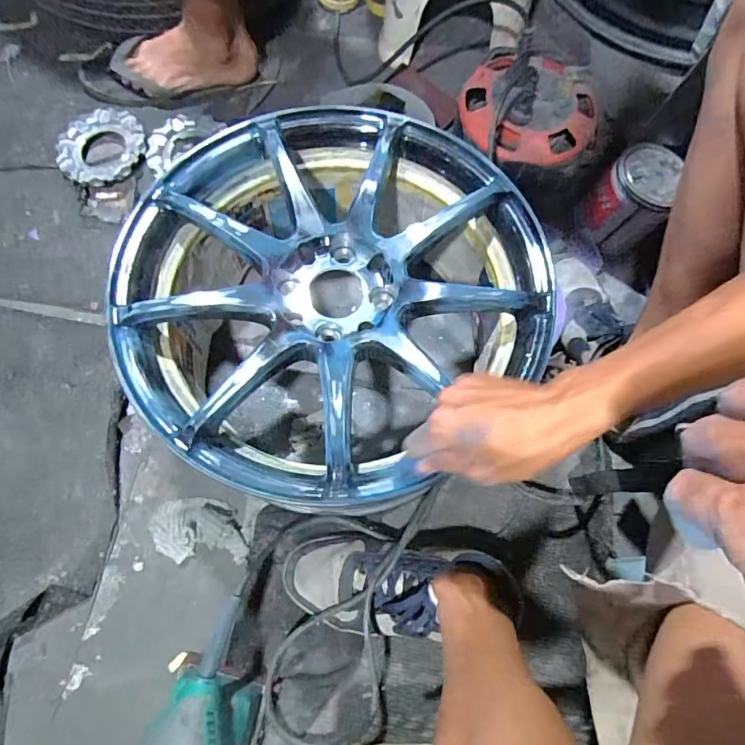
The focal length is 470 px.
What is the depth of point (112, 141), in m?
0.737
